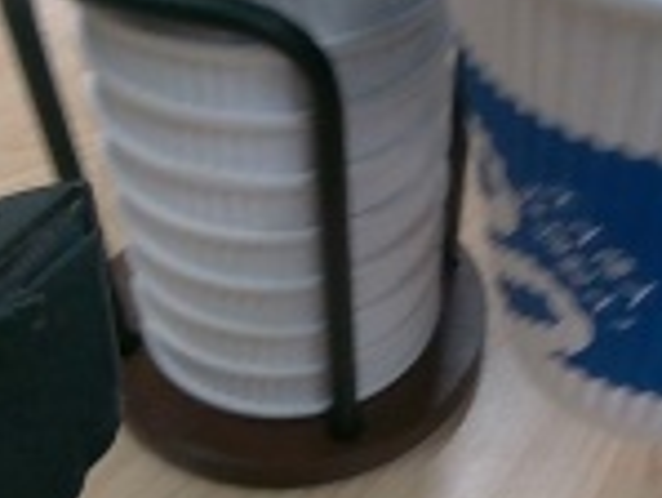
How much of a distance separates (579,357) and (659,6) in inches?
2.52

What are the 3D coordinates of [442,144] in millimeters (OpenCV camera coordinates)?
(26, -24, 218)

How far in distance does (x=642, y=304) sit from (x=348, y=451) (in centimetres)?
12.4

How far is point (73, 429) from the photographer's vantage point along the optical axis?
0.304ft

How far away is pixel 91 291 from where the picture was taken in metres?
0.095

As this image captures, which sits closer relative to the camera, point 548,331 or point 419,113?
point 548,331

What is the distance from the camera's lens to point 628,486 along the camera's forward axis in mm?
238

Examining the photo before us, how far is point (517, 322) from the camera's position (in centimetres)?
15.2

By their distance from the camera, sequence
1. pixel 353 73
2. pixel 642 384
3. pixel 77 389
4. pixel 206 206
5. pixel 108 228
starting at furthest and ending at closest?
pixel 108 228, pixel 206 206, pixel 353 73, pixel 642 384, pixel 77 389

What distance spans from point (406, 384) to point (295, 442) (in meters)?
0.032

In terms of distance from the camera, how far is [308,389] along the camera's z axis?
0.235 meters

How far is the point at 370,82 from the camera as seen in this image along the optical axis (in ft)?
0.605

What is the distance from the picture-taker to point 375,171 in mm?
200

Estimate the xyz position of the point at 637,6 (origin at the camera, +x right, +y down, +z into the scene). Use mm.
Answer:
(32, -25, 96)

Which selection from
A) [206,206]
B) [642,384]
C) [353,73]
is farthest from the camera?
[206,206]

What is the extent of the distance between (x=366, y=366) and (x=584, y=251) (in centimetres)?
11.9

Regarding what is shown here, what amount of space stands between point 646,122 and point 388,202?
106 mm

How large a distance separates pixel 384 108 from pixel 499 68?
74mm

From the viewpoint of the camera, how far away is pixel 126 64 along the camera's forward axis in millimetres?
186

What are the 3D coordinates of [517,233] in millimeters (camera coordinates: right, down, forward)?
(27, -2, 135)

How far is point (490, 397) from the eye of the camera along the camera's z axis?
26.0 centimetres

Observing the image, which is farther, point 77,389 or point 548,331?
point 548,331

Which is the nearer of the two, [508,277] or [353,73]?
[508,277]
